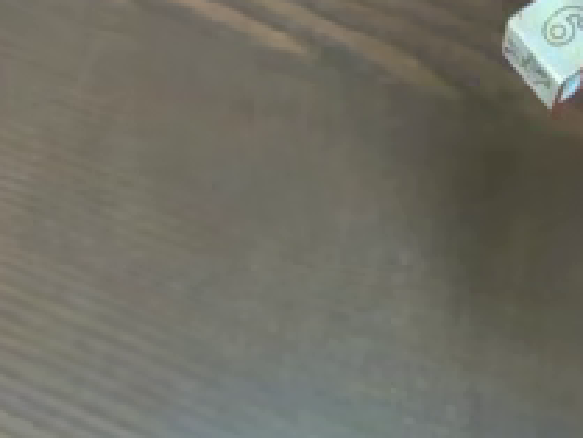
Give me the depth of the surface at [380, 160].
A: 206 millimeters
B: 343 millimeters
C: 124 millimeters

B

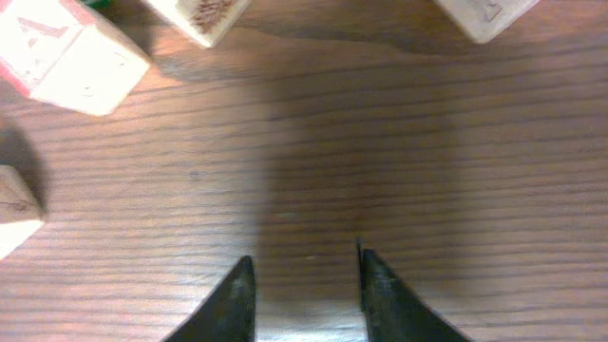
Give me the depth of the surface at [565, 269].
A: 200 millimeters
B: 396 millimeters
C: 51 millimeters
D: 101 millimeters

D

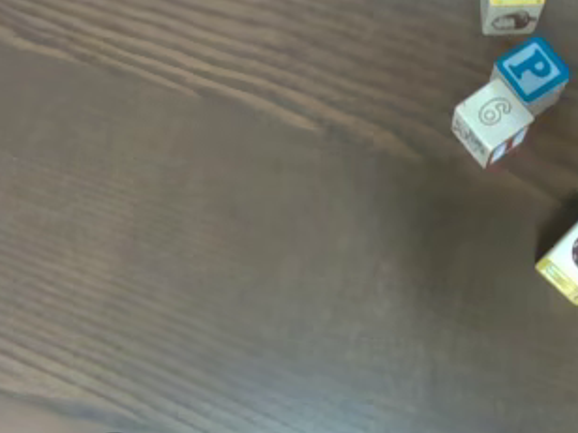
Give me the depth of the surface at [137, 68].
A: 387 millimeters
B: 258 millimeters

A

